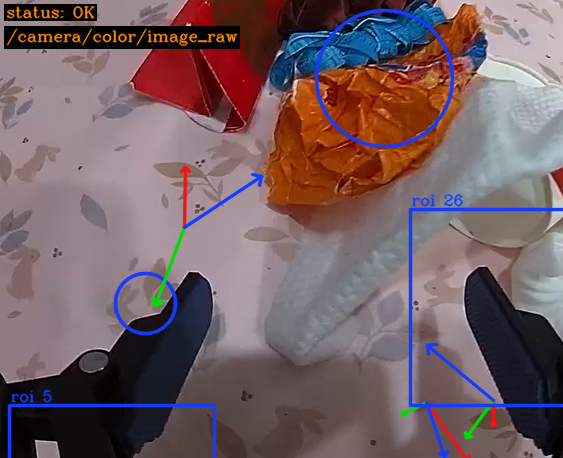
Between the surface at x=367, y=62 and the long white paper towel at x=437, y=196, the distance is 9.5 cm.
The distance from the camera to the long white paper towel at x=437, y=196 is 10.3 cm.
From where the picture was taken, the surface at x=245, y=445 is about 13.3 cm away.
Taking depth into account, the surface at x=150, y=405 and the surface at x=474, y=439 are 11.7 cm apart.
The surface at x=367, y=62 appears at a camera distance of 17.2 cm.
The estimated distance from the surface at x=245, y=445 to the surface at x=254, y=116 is 14.1 cm.
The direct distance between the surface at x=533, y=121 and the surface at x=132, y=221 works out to 15.0 cm.
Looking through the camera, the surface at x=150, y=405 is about 7.6 cm away.
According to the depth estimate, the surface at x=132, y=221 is 16.8 cm from the camera.
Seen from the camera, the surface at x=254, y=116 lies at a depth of 19.3 cm.
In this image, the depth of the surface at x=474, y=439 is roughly 13.0 cm.
